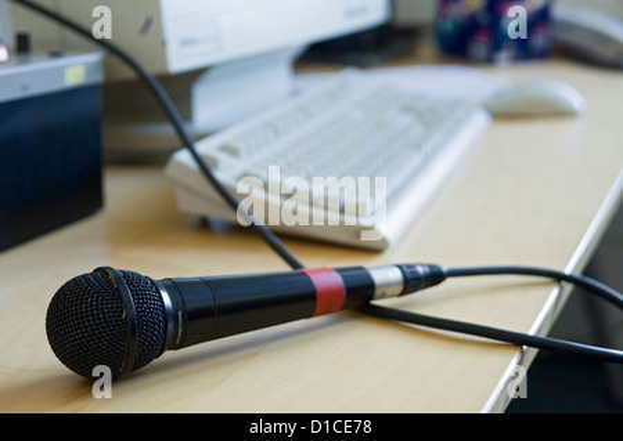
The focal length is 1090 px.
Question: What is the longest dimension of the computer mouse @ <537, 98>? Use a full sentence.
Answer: The span of the computer mouse @ <537, 98> along its longest direction is 10.2 centimeters.

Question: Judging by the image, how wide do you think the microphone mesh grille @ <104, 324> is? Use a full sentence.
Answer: Side to side, the width of the microphone mesh grille @ <104, 324> is about 5.4 centimeters.

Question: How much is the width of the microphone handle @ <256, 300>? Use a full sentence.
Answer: Width-wise, the microphone handle @ <256, 300> comes in at 2.9 centimeters.

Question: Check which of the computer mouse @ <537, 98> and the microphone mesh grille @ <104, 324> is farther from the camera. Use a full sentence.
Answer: Of the computer mouse @ <537, 98> and the microphone mesh grille @ <104, 324>, the one with the larger depth is the computer mouse.

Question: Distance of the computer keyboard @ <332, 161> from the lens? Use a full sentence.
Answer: The z-distance from the camera to the computer keyboard @ <332, 161> is 81.4 centimeters.

